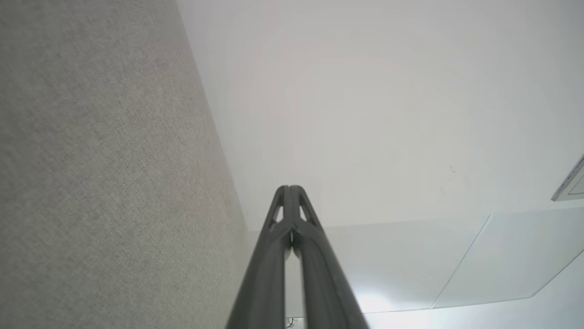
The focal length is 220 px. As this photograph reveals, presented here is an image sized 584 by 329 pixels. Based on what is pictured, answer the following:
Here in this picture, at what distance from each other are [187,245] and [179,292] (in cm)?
4.9

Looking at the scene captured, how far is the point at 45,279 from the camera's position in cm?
12.1

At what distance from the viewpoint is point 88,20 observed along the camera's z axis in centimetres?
15.7

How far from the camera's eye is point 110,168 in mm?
168

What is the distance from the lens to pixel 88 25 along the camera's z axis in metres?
0.157

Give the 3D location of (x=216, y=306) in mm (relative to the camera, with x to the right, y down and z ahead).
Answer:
(-106, 217, 319)

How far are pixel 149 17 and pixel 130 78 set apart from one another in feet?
0.285

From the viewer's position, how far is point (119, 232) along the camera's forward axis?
0.172 meters

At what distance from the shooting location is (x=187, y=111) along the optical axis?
0.292 m

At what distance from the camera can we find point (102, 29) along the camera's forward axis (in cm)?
17.0

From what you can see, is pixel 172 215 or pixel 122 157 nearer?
pixel 122 157

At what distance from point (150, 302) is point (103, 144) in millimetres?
147

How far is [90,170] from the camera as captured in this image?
15.2 cm

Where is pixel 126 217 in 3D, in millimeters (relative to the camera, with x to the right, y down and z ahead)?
(-132, 50, 179)

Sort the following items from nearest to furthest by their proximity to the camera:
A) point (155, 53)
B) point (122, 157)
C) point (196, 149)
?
point (122, 157)
point (155, 53)
point (196, 149)

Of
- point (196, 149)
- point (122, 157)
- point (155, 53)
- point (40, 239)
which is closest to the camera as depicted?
point (40, 239)

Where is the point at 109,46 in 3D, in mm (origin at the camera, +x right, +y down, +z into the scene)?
(-144, -88, 176)

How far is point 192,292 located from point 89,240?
158mm

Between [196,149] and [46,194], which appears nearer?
[46,194]

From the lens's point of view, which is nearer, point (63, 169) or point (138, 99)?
point (63, 169)

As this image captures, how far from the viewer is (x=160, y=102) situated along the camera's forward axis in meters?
0.236

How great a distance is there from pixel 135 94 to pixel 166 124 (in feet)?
0.153

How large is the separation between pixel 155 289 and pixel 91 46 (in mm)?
210
